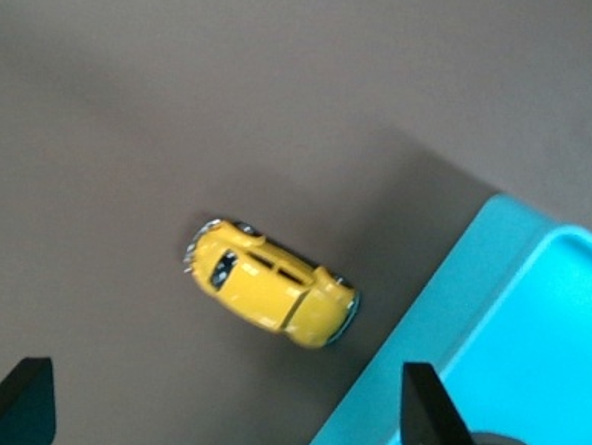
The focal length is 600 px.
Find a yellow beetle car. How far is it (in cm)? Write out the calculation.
Location: (272, 283)
Endpoints: (191, 242), (346, 327)
Size in the image = sqrt((346 - 191)^2 + (327 - 242)^2) = 177 px
Physical size: about 11.1 cm
Distance from the camera = focal length * physical size / size in the image = 600 * 11.1 / 177 = 37.6 cm
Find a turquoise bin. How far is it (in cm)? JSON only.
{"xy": [575, 372], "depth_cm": 39.9}
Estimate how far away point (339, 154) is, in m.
0.371
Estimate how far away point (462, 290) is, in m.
0.325
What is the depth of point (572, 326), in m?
0.390
